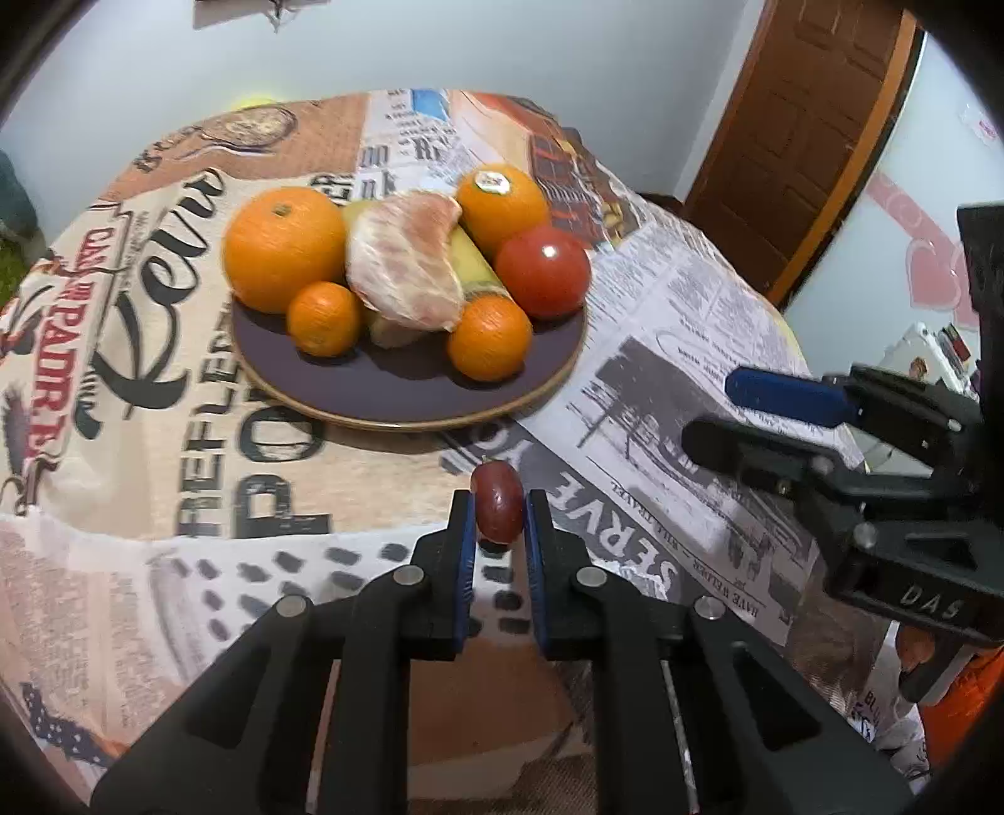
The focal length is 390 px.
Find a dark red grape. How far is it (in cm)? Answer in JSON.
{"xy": [497, 508], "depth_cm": 11.8}
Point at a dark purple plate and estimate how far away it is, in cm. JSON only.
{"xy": [402, 383], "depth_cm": 16.7}
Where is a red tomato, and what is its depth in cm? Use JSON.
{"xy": [543, 270], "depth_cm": 17.8}
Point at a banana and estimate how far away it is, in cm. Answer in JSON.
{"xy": [474, 261], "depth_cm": 18.1}
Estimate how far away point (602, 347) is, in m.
0.216
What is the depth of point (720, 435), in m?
0.107
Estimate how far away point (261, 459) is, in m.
0.134
